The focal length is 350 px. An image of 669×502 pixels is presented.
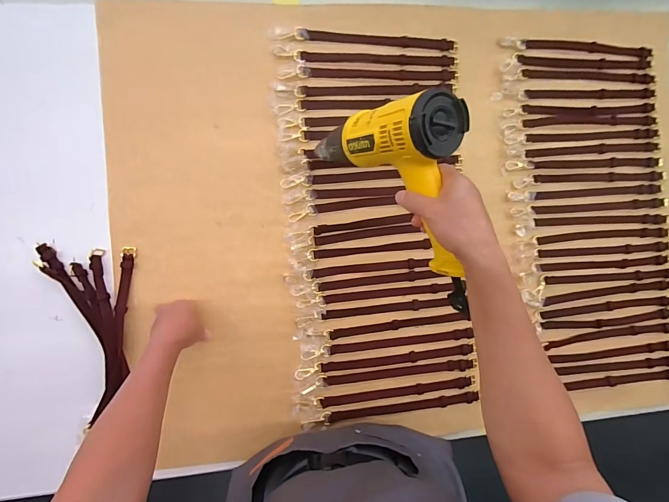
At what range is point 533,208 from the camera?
669 millimetres

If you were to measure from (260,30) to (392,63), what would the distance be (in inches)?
9.22

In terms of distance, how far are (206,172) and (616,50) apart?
2.716ft

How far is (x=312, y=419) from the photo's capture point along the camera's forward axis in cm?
61.3

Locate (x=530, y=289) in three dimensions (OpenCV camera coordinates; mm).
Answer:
(366, 72, 661)

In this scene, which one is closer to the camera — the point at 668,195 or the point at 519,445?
the point at 519,445

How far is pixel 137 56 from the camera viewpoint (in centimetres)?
56.4

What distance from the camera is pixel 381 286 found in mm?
644

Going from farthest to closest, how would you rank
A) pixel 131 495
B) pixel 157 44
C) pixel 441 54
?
pixel 441 54, pixel 157 44, pixel 131 495

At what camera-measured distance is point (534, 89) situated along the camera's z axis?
2.208 ft

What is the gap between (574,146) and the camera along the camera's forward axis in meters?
0.683

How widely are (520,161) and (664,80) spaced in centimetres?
35.4

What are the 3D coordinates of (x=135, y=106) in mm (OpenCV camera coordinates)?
(-320, -233, 572)

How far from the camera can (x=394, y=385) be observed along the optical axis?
0.640 m

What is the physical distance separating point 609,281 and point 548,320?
0.479 feet

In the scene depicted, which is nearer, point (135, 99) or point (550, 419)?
point (550, 419)

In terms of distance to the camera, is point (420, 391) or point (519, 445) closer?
point (519, 445)

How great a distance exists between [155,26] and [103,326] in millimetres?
485

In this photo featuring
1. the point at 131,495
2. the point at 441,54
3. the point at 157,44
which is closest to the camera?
the point at 131,495

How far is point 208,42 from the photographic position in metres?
0.592

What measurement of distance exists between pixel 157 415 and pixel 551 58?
88.0 cm

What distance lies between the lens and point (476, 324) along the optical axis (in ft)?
1.206

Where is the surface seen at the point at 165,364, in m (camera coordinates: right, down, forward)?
(-0.209, 0.140, 0.439)
